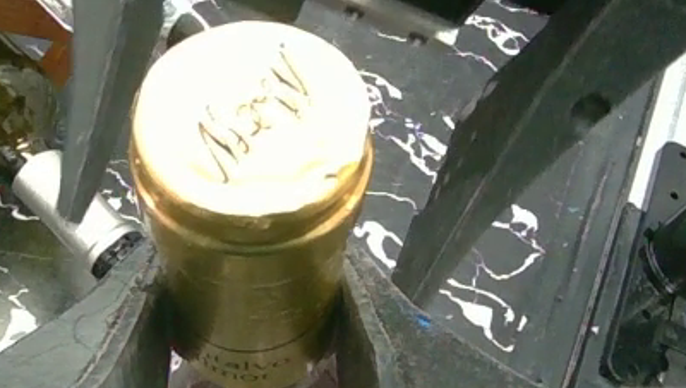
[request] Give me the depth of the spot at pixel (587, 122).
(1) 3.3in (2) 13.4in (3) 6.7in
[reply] (3) 6.7in
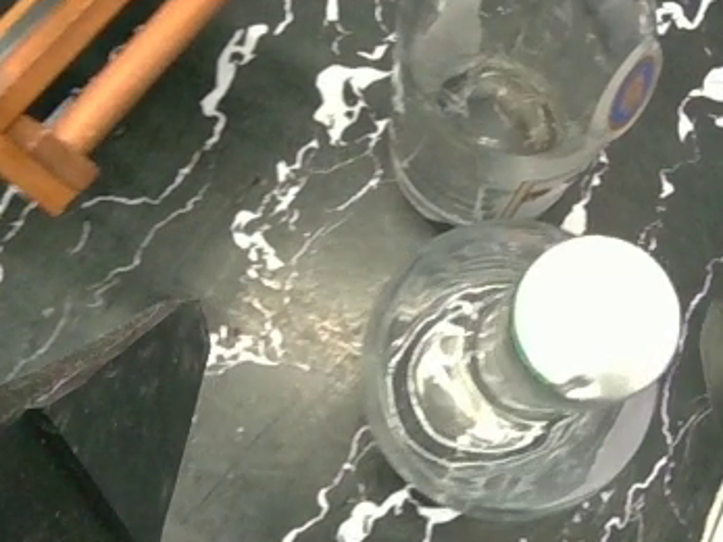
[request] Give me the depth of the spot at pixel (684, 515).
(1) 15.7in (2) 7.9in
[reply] (1) 15.7in
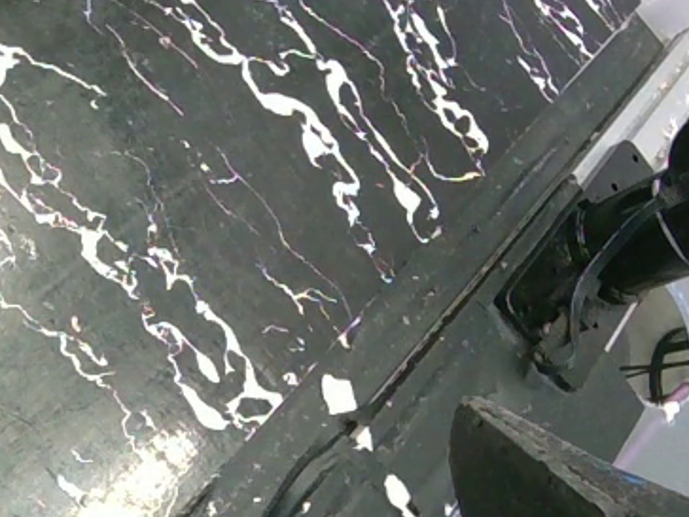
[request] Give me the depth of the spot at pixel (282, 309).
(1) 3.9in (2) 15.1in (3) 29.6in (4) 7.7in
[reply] (2) 15.1in
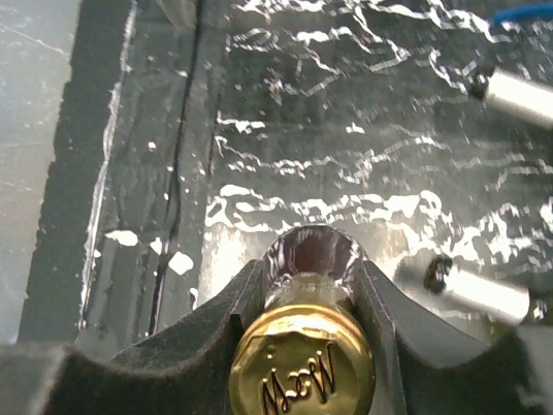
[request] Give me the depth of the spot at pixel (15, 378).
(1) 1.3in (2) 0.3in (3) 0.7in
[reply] (1) 1.3in
